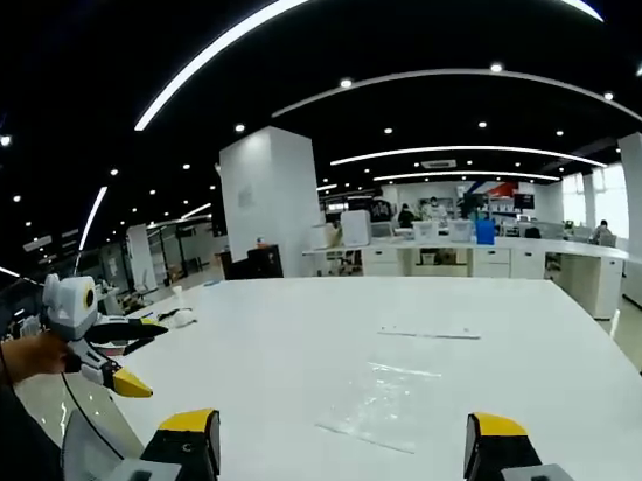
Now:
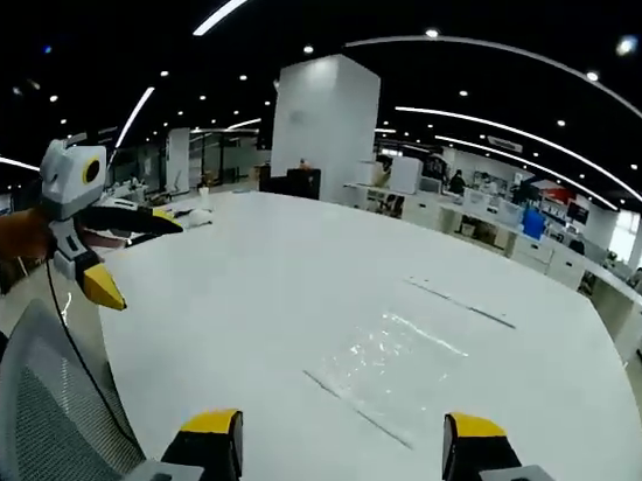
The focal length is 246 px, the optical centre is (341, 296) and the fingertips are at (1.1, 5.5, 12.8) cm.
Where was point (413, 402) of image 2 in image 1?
[409, 421]
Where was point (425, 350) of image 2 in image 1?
[410, 382]
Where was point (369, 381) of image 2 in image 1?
[369, 416]
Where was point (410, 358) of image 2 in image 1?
[399, 391]
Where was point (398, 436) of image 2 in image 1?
[404, 448]
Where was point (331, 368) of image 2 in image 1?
[335, 416]
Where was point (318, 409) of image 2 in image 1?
[335, 446]
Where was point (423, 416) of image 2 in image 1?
[419, 429]
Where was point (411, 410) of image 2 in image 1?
[409, 427]
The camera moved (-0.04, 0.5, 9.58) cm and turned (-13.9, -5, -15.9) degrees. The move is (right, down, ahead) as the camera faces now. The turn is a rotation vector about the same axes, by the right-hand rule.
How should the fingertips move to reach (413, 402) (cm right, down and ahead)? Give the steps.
In image 1: (409, 421)
Lens distortion: too large to triangulate
Estimated depth ~ 27.8 cm
Right of the camera ~ 9.1 cm
Down from the camera ~ 13.2 cm
From the fingertips = (right, down, depth) - fingertips = (9.1, 13.2, 27.8) - (1.1, 5.5, 12.8) = (8.0, 7.7, 15.0) cm
Would the fingertips close on that exact spot? no
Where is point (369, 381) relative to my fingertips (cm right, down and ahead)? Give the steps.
In image 1: (369, 416)
Lens distortion: too large to triangulate
Estimated depth ~ 30.4 cm
Right of the camera ~ 3.7 cm
Down from the camera ~ 11.0 cm
From the fingertips = (right, down, depth) - fingertips = (3.7, 11.0, 30.4) - (1.1, 5.5, 12.8) = (2.6, 5.5, 17.6) cm
Would the fingertips close on that exact spot? no
